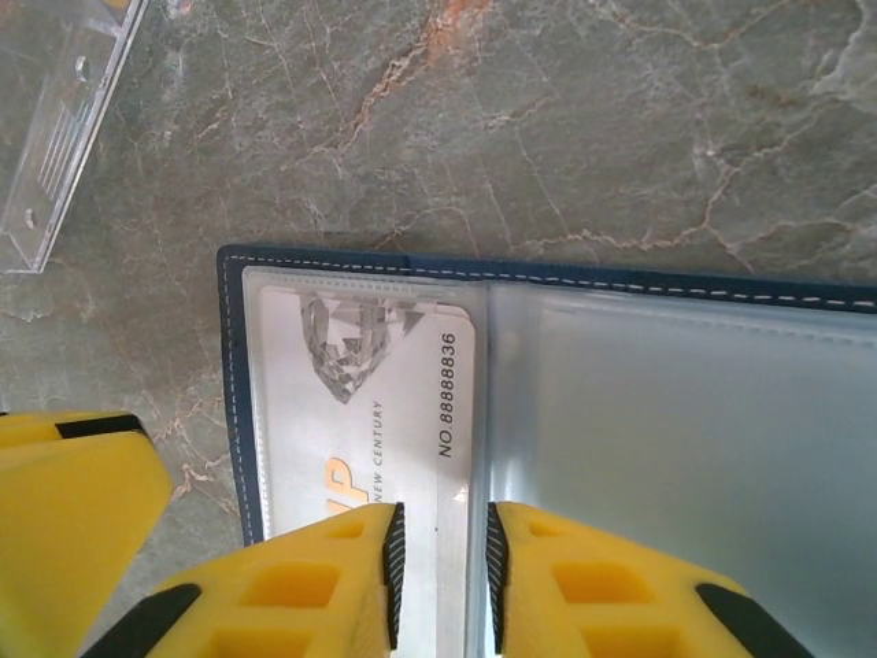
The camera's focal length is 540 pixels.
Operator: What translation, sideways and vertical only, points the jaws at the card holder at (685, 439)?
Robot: 4.2 centimetres right and 1.4 centimetres up
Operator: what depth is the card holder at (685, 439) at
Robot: approx. 9.3 centimetres
